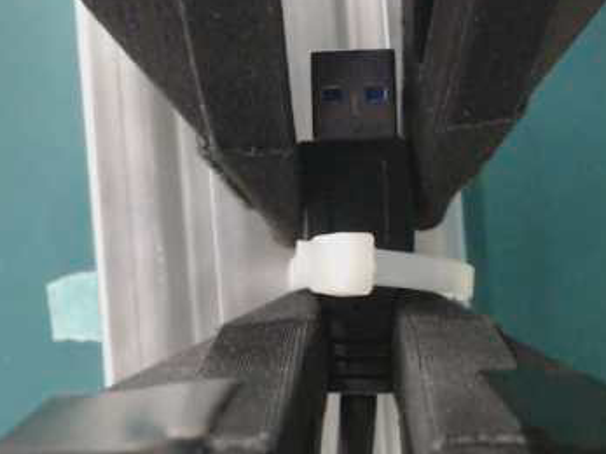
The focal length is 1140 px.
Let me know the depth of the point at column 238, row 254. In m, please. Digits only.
0.190
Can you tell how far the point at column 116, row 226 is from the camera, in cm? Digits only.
18.3
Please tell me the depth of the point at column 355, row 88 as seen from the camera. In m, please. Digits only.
0.155
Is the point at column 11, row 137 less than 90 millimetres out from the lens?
No
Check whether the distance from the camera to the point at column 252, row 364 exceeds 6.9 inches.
No
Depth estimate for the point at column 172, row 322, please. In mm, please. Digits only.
186
